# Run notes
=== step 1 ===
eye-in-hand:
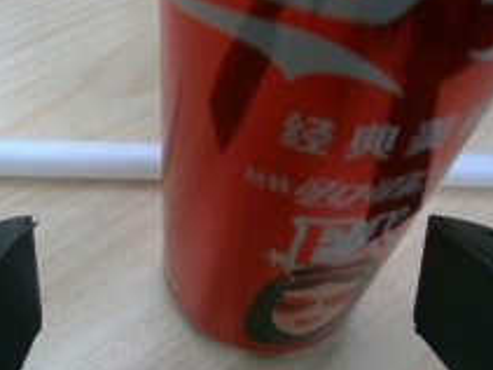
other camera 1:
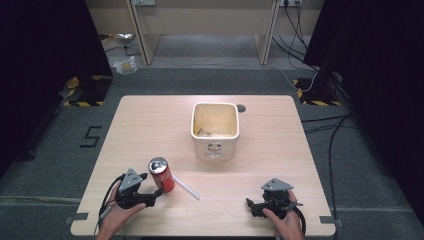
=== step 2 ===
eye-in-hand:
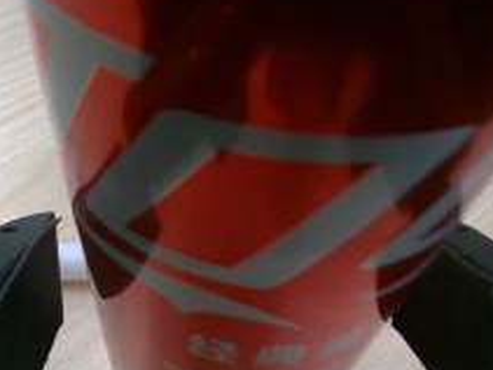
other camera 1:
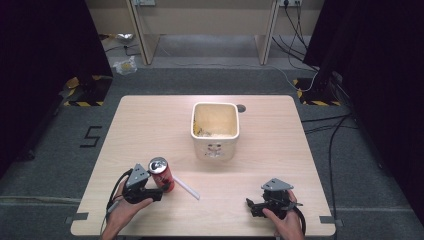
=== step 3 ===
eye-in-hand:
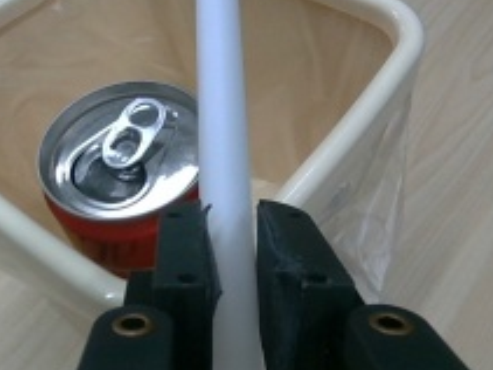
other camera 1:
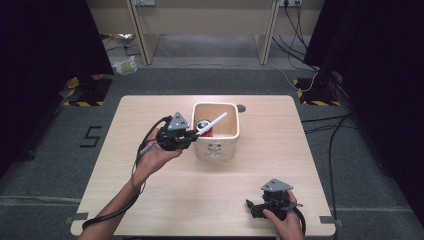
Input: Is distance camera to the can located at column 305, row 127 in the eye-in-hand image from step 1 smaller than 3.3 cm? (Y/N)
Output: N
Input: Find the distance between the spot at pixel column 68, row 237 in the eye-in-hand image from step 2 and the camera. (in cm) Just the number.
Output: 17.2
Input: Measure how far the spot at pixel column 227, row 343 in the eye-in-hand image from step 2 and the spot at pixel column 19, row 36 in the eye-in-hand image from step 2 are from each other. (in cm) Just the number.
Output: 23.3
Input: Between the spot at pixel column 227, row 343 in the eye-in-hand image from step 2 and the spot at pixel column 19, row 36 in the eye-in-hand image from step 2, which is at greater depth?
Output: spot at pixel column 19, row 36 in the eye-in-hand image from step 2
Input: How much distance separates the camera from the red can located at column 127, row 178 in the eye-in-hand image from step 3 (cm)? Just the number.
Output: 14.4
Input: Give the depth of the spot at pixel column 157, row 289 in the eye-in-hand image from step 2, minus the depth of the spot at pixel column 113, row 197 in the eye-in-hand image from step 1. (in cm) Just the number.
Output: -10.1
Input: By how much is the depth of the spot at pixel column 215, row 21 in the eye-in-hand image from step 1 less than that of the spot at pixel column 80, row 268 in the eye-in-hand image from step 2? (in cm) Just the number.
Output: 9.4
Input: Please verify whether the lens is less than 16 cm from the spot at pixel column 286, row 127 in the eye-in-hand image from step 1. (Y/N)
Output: Y
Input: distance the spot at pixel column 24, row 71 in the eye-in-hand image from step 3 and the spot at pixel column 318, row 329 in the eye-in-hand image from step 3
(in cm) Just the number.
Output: 20.1
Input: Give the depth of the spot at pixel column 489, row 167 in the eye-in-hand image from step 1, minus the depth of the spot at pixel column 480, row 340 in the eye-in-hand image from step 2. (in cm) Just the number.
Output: 10.3
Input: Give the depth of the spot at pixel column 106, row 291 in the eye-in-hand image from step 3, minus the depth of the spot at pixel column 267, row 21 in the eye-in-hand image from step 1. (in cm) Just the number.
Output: 6.2
